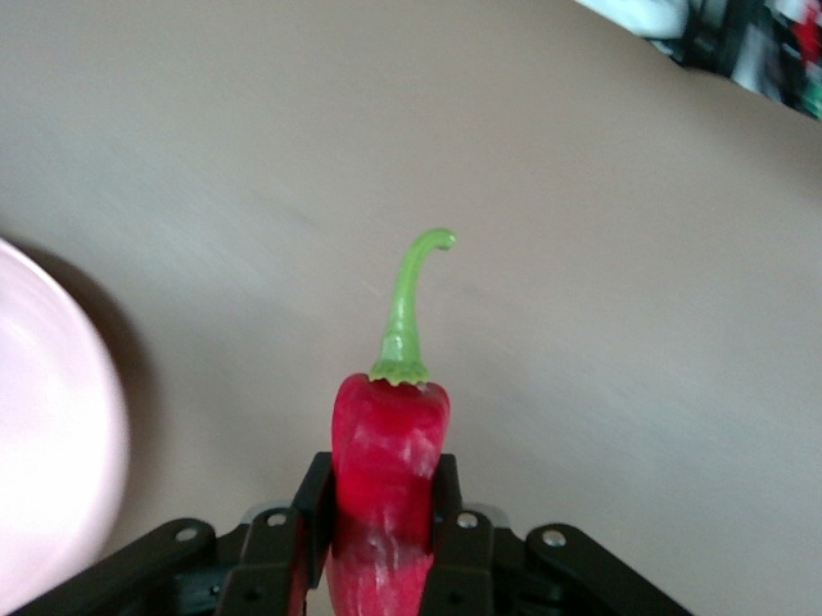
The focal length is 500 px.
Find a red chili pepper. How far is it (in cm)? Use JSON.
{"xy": [387, 488], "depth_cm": 13.3}
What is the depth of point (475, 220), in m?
0.268
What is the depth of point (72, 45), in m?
0.247
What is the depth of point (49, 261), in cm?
24.5
